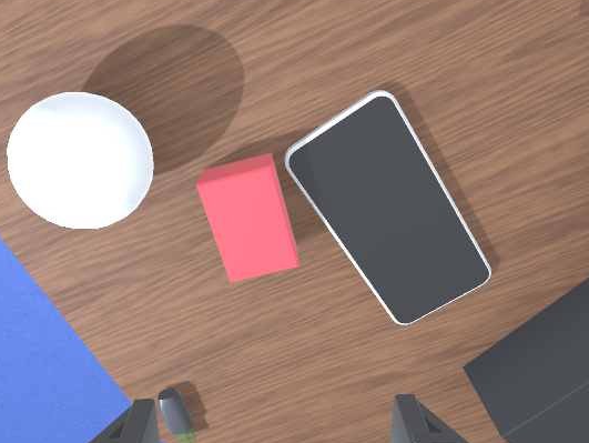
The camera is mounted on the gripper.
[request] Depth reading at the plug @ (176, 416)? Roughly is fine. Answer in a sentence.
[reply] Relative to the camera, the plug @ (176, 416) sits at a depth of 33 cm.
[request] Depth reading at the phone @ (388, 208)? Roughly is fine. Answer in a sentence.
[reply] Relative to the camera, the phone @ (388, 208) sits at a depth of 28 cm.
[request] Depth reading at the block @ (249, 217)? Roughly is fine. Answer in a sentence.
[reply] Relative to the camera, the block @ (249, 217) sits at a depth of 26 cm.
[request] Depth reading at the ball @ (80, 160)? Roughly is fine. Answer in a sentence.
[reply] Relative to the camera, the ball @ (80, 160) sits at a depth of 20 cm.
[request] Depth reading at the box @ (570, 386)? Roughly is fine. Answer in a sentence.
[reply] Relative to the camera, the box @ (570, 386) sits at a depth of 28 cm.
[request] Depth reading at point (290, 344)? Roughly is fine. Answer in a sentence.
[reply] Relative to the camera, point (290, 344) sits at a depth of 33 cm.
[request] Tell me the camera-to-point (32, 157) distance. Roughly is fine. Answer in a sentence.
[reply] In camera coordinates, point (32, 157) has a depth of 20 cm.
